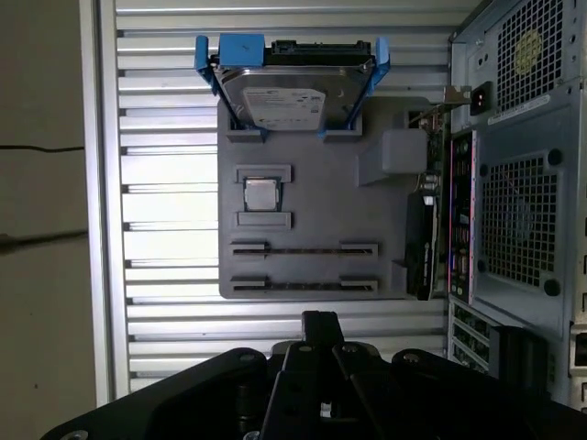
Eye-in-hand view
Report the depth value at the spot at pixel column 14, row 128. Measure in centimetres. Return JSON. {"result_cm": 118.4}
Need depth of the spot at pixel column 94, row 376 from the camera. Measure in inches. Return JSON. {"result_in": 48.4}
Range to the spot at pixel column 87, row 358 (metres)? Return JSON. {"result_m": 1.225}
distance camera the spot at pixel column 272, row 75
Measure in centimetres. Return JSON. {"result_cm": 22.5}
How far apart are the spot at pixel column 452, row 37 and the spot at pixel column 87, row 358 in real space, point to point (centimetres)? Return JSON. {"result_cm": 138.5}
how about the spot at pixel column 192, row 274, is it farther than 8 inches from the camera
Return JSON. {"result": true}
